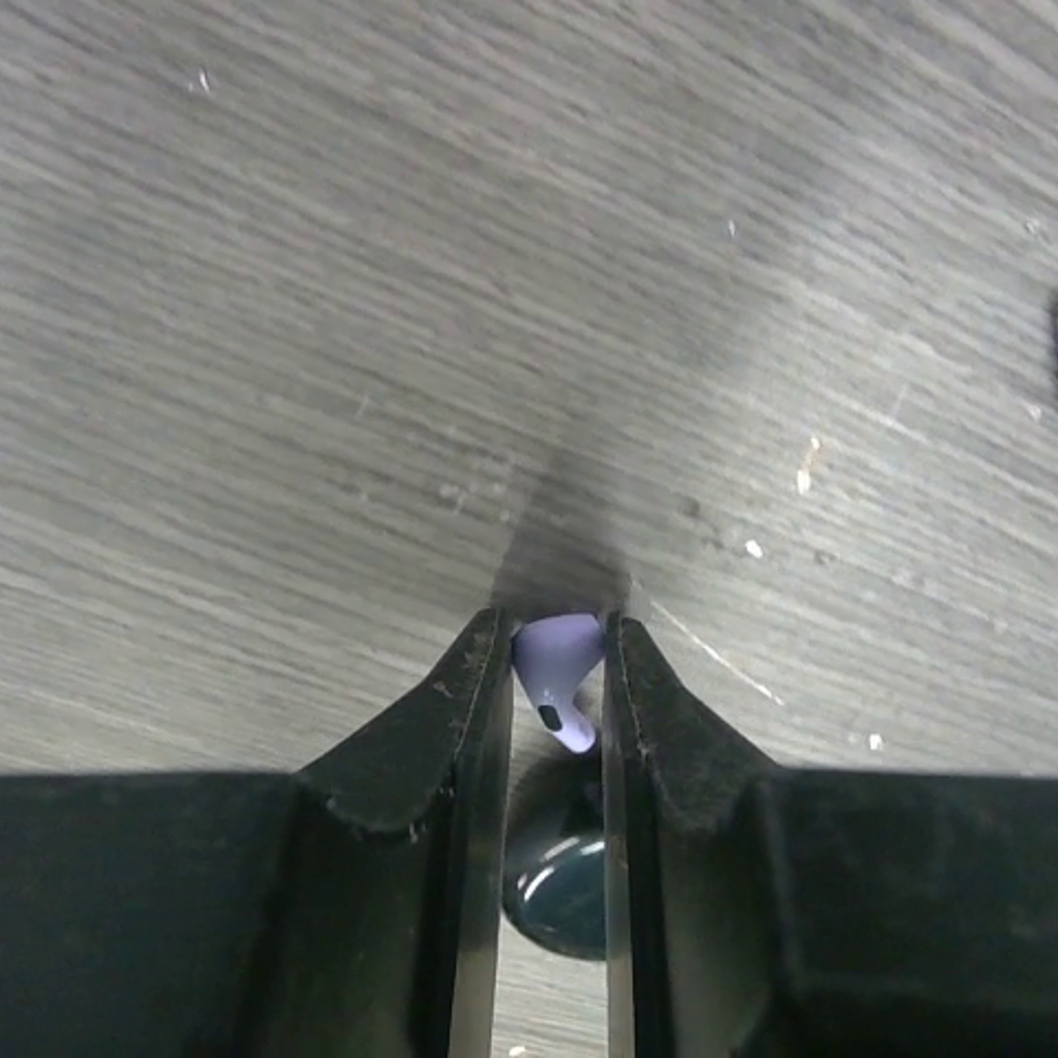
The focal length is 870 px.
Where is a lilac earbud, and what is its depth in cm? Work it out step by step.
Position in the image: (556, 668)
Opposite edges: (557, 616), (557, 739)
Size in pixels = 739 − 616 = 123 px
Actual size ≈ 2.2 cm
Distance from the camera = focal length × actual size ÷ size in pixels = 870 × 2.2 ÷ 123 = 15.6 cm
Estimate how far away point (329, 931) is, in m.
0.041
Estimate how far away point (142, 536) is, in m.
0.141
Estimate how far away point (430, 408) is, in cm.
13.1
